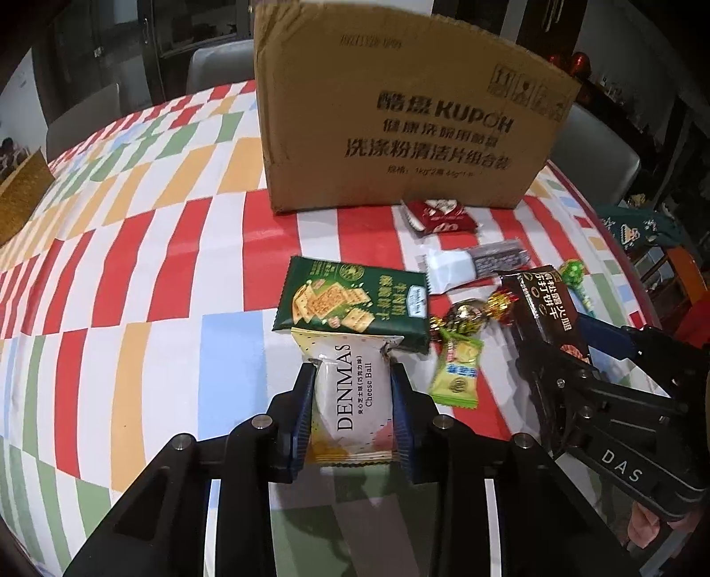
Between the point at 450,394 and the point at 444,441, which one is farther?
the point at 450,394

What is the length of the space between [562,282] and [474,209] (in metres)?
0.107

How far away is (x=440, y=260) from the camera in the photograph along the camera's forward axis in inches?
6.49

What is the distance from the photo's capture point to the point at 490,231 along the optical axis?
0.675 feet

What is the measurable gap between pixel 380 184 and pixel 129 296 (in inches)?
7.82

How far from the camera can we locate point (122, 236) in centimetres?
17.3

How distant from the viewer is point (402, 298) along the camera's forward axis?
0.148 meters

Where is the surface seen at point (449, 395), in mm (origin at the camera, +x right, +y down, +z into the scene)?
(51, 49, 130)

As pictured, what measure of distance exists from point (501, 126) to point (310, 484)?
24.6 cm

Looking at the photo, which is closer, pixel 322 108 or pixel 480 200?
pixel 322 108

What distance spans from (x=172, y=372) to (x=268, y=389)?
5.9 cm

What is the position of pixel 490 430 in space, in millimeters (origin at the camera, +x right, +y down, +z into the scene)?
(78, 72, 126)

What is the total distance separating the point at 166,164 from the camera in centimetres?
22.9

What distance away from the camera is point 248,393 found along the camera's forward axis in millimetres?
128

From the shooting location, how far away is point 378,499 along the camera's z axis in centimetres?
10.6

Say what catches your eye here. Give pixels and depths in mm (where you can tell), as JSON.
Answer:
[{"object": "woven basket", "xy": [22, 200]}, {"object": "green cracker packet", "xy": [351, 302], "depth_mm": 146}, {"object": "round table", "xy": [133, 266], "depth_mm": 158}]

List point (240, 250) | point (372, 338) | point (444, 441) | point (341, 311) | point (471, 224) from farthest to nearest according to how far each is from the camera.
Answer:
point (471, 224) → point (240, 250) → point (341, 311) → point (372, 338) → point (444, 441)

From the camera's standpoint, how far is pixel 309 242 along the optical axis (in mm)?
180
